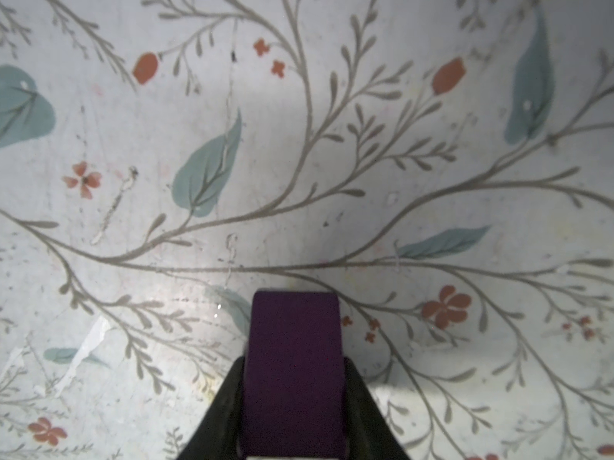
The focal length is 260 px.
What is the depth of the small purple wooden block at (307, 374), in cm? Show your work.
Actual size ≈ 3.0 cm
Opposite edges: (244, 373), (344, 375)
Size in the image = sqrt((344 - 244)^2 + (375 - 373)^2) = 100 px
Depth = focal length * actual size / size in the image = 260 * 3.0 / 100 = 7.8 cm
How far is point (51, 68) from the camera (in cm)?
7.4
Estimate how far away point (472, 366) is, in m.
0.096
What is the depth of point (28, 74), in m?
0.074
